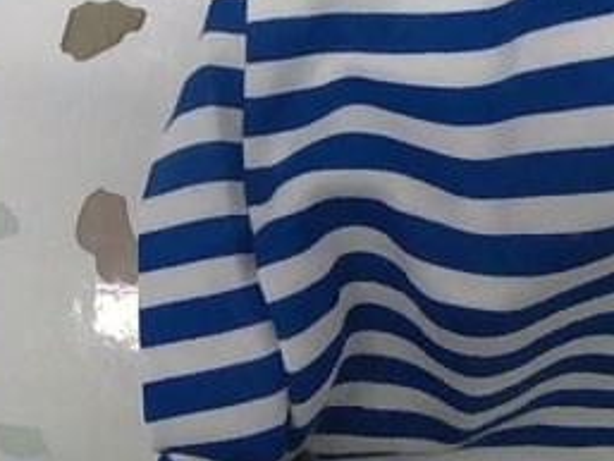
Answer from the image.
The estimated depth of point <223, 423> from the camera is 0.13m.
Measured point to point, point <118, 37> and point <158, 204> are 0.04m apart.
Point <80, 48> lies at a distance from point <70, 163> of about 0.02m.
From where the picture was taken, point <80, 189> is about 0.16m away.
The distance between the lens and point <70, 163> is 0.16m.
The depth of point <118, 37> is 0.16m.
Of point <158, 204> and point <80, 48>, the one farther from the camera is point <80, 48>.
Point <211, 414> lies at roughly 0.13m from the camera.
